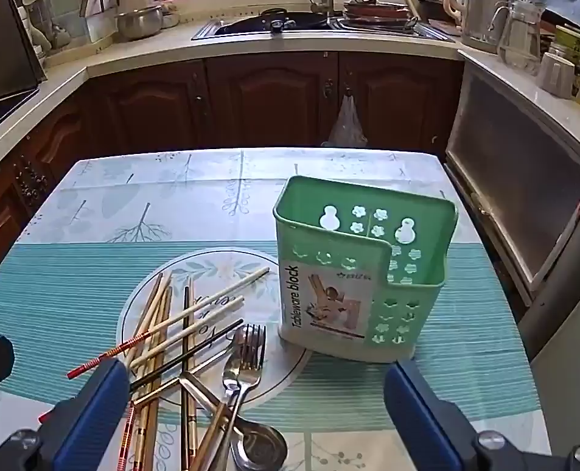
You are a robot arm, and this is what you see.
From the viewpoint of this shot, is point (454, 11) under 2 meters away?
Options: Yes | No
Yes
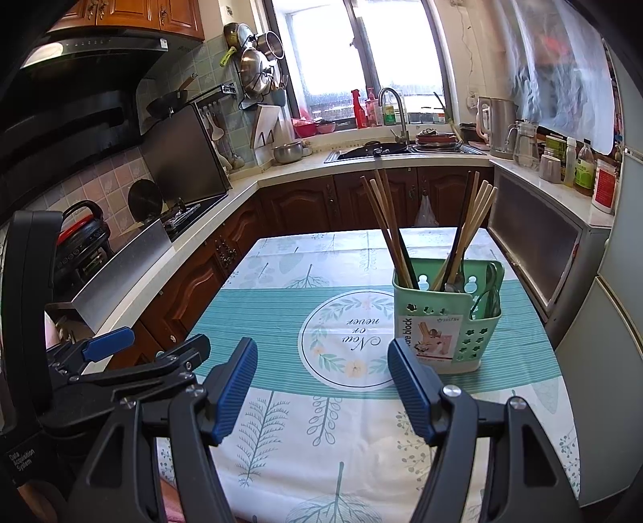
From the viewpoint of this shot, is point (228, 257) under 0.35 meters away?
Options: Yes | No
No
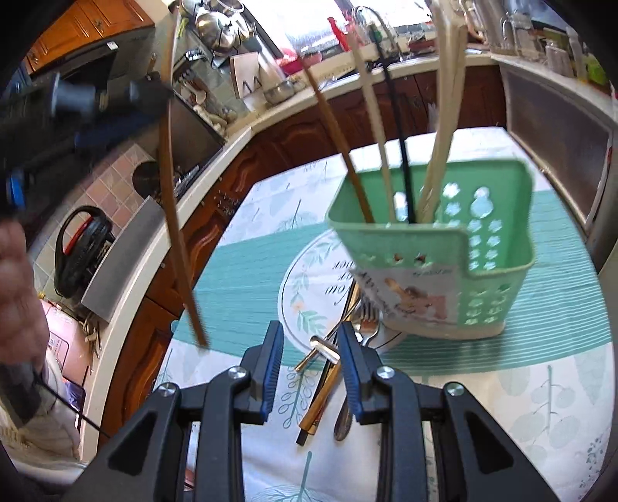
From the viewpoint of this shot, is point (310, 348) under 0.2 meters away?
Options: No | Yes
No
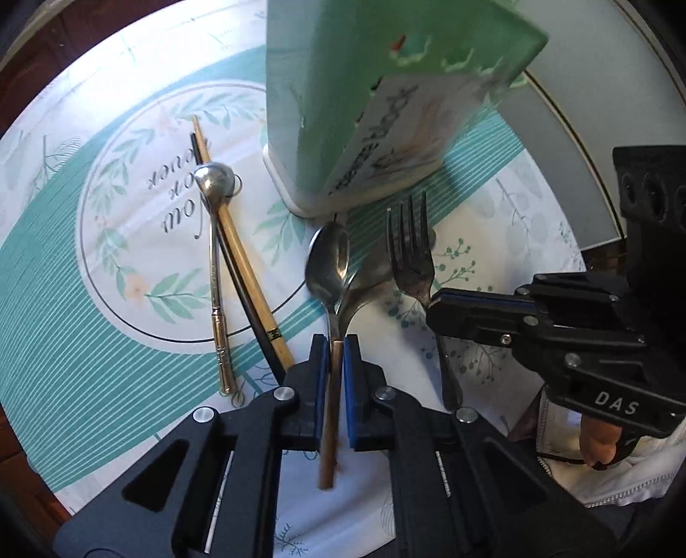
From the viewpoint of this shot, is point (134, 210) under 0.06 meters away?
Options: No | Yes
No
